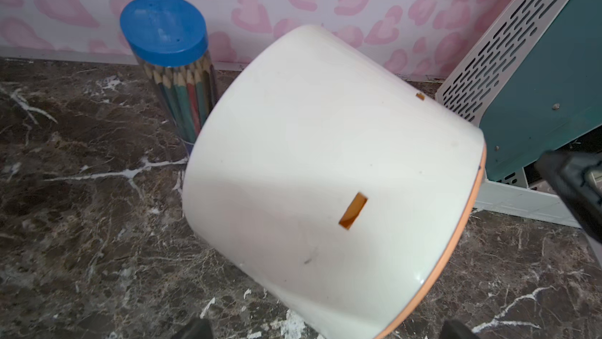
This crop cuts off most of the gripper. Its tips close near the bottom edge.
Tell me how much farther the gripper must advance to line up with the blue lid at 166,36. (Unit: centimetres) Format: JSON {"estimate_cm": 18.5}
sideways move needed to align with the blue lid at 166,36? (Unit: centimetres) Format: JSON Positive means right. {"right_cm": -13.8}
